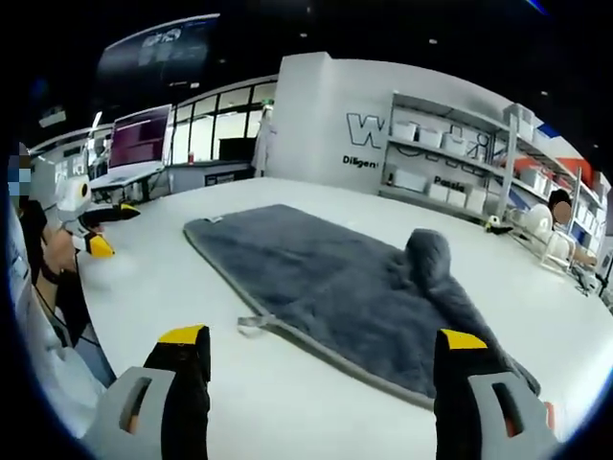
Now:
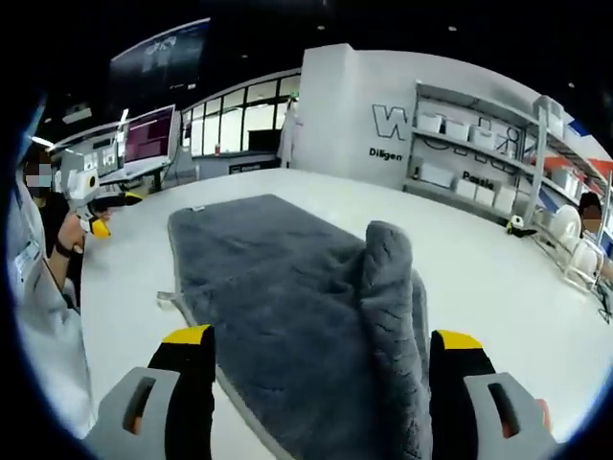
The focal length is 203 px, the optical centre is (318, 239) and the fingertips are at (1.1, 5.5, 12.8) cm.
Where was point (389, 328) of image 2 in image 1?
[462, 304]
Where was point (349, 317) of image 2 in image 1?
[424, 304]
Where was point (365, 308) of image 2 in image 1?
[434, 295]
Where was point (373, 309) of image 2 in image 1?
[440, 295]
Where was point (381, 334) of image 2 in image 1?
[458, 310]
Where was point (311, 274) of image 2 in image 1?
[379, 276]
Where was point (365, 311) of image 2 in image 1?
[435, 298]
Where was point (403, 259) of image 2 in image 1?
[447, 256]
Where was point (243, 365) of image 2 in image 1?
[381, 360]
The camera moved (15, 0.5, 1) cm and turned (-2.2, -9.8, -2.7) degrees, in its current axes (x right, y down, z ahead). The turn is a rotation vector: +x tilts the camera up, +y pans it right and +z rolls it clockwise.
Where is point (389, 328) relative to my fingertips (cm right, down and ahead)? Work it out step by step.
Same point in image 1: (462, 304)
Lens distortion: too large to triangulate
Depth by eye ≈ 17.0 cm
Right of the camera ≈ 6.7 cm
Down from the camera ≈ 8.4 cm
From the fingertips = (right, down, depth) − fingertips = (6.7, 8.4, 17.0) − (1.1, 5.5, 12.8) = (5.6, 2.9, 4.2) cm
Between the fingers? no
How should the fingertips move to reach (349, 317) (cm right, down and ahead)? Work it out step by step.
Same point in image 1: (424, 304)
Lens distortion: too large to triangulate
Depth by eye ≈ 21.2 cm
Right of the camera ≈ 3.4 cm
Down from the camera ≈ 8.7 cm
From the fingertips = (right, down, depth) − fingertips = (3.4, 8.7, 21.2) − (1.1, 5.5, 12.8) = (2.3, 3.2, 8.4) cm
Between the fingers? no
